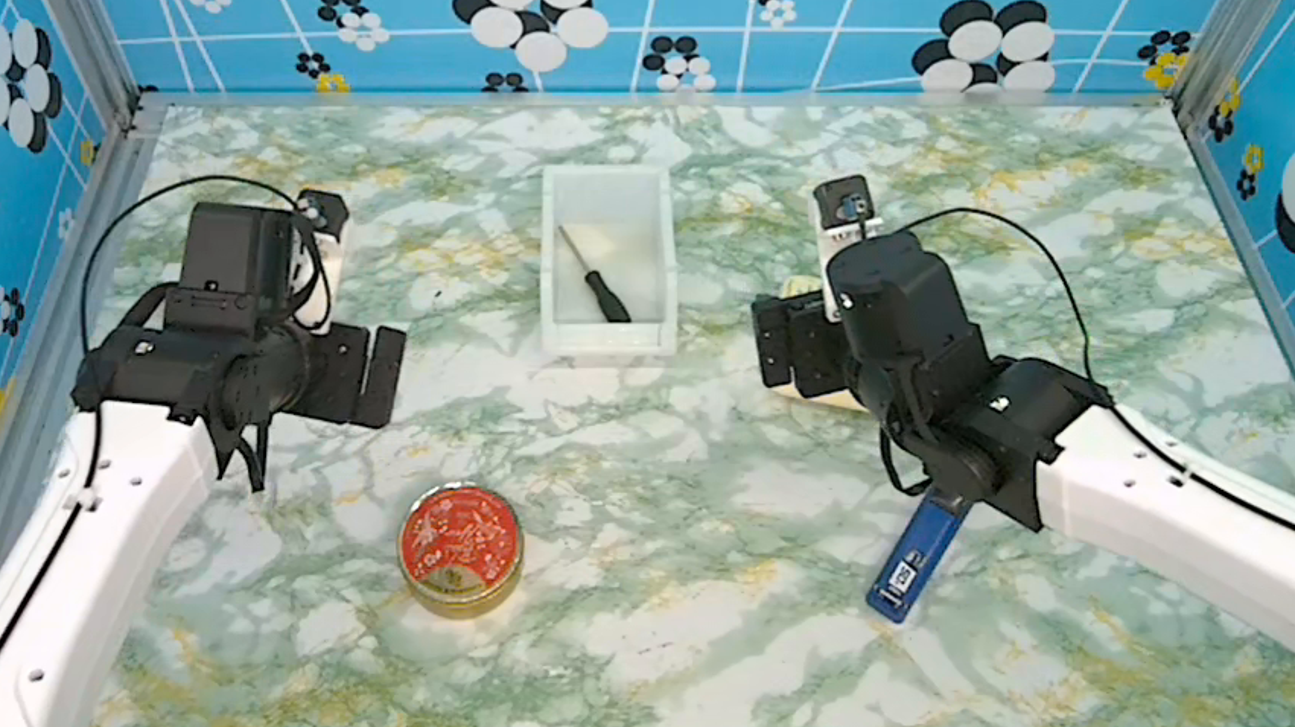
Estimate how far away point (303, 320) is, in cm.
71.7
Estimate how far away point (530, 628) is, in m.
0.87
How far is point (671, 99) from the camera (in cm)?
124.9
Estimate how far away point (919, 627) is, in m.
0.87
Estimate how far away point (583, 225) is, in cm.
111.1
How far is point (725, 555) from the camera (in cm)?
90.7
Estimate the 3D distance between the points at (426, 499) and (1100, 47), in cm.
85.7
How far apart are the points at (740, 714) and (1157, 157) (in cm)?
72.6
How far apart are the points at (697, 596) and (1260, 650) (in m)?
0.43
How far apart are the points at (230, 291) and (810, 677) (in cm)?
53.2
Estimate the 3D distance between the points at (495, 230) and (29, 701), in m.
0.72
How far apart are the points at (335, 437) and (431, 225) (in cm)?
23.9
